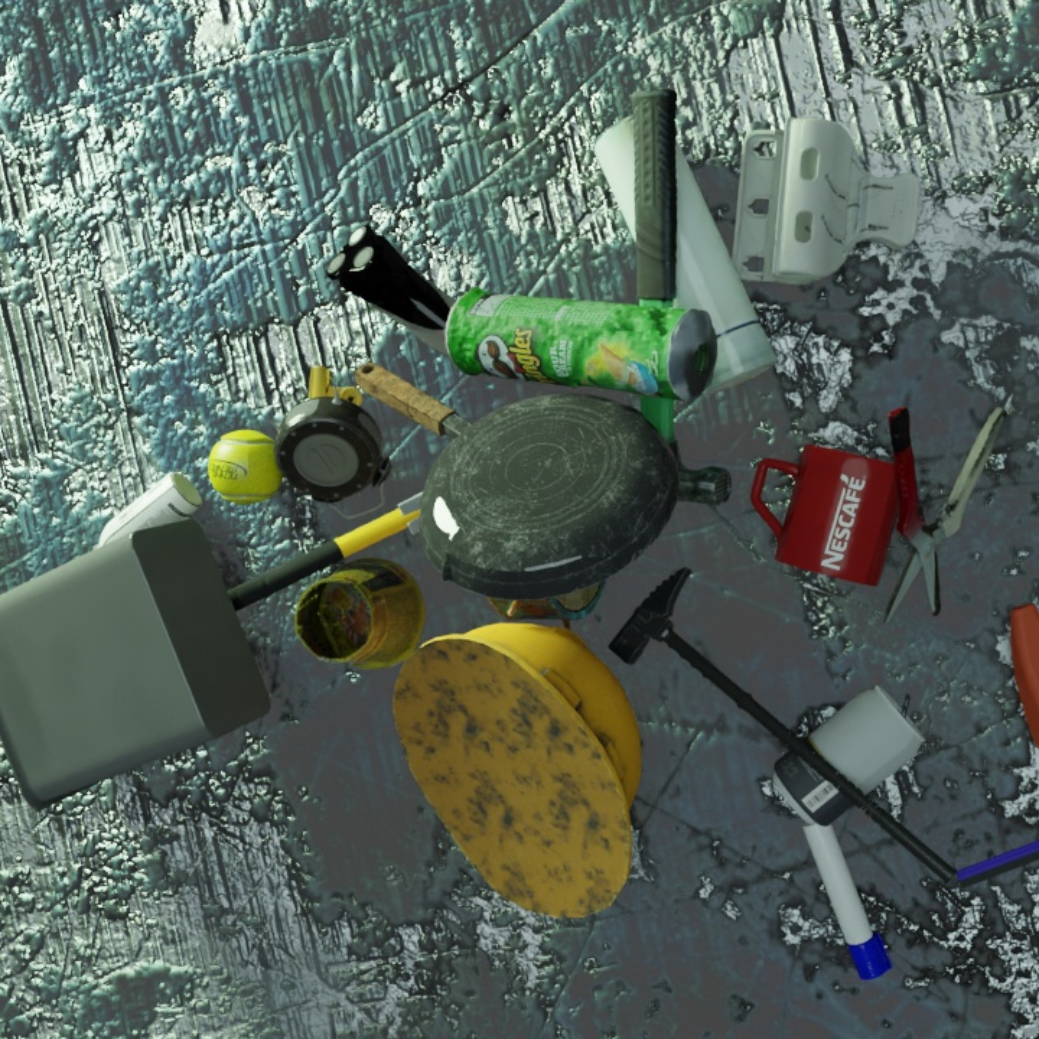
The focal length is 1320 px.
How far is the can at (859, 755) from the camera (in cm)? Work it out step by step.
Edges: (785, 803), (903, 713)
Actual span across the view ≈ 12.0 cm
Apparent span = √((903 - 785)² + (803 - 713)²) = 148 px
Distance from the camera = focal length × actual span / apparent span = 1320 × 12.0 / 148 = 107.0 cm
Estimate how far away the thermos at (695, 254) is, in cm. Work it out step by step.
Edges: (619, 120), (749, 379)
Actual span across the view ≈ 23.7 cm
Apparent span = √((749 - 619)² + (379 - 120)²) = 290 px
Distance from the camera = focal length × actual span / apparent span = 1320 × 23.7 / 290 = 107.9 cm
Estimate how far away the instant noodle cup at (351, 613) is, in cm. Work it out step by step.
Edges: (294, 613), (424, 613)
Actual span across the view ≈ 11.1 cm
Apparent span = 424 - 294 = 130 px
Distance from the camera = focal length × actual span / apparent span = 1320 × 11.1 / 130 = 112.7 cm
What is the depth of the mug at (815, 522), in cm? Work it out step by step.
Edges: (750, 501), (897, 501)
Actual span across the view ≈ 11.8 cm
Apparent span = 897 - 750 = 147 px
Distance from the camera = focal length × actual span / apparent span = 1320 × 11.8 / 147 = 106.0 cm
